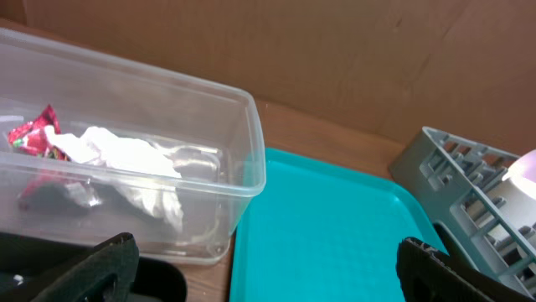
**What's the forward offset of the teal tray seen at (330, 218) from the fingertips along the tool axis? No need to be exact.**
0.23 metres

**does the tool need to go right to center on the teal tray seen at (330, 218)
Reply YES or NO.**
YES

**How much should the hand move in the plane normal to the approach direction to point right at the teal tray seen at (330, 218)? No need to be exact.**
right by 0.09 metres / down by 0.18 metres

